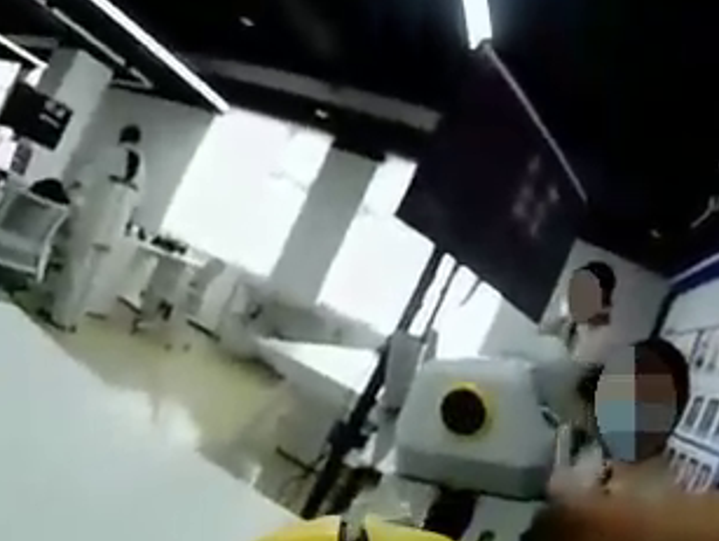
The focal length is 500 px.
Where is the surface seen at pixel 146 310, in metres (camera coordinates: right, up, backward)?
(-2.029, -0.369, -4.412)

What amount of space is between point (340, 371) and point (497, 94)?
1.84 metres

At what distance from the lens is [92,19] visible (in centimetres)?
459.6

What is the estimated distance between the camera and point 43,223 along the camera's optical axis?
261.4cm

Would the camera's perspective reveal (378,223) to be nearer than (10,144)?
No

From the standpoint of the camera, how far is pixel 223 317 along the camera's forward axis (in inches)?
203.91

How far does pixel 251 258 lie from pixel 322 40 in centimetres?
251.6

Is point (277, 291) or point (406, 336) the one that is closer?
point (406, 336)

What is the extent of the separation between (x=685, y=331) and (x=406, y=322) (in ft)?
10.66

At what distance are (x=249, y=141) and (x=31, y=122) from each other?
3.00 m

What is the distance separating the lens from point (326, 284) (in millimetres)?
5136

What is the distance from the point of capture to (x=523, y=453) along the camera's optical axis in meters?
0.20

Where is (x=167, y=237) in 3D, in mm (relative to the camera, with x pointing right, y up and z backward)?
(-1977, 348, -4845)

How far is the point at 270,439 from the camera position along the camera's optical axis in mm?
3202

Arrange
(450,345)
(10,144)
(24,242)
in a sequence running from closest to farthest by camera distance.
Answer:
(24,242) → (10,144) → (450,345)

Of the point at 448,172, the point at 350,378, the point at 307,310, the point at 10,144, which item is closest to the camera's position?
the point at 448,172

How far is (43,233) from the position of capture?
104.88 inches

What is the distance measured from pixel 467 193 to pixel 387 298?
4182 mm

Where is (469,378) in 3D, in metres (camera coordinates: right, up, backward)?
(0.049, -0.048, -0.215)

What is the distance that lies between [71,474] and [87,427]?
15.9 cm

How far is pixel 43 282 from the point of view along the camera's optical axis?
3292 millimetres

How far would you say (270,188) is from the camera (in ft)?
17.95
